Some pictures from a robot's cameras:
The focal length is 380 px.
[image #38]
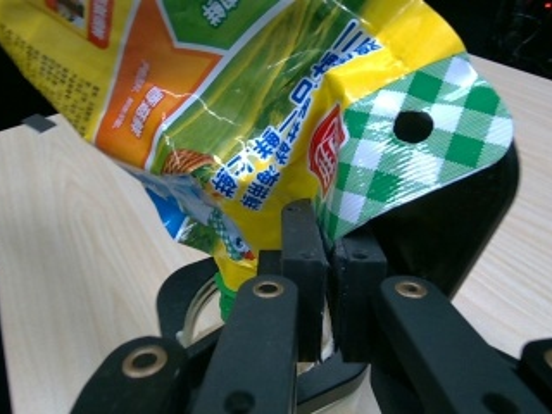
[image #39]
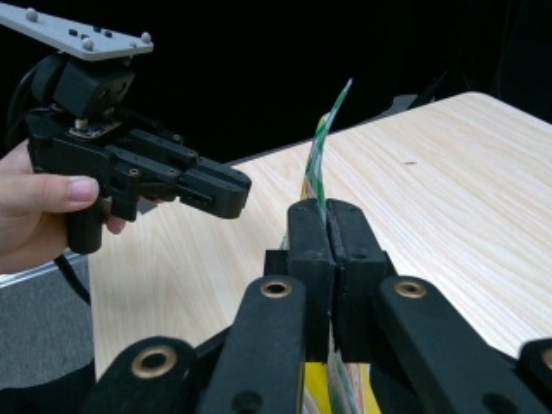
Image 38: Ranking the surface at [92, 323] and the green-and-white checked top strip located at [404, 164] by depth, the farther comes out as the surface at [92, 323].
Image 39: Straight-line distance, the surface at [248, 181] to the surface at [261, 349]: 197 mm.
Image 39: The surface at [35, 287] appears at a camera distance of 1180 mm.
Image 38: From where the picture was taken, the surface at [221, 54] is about 122 mm away.
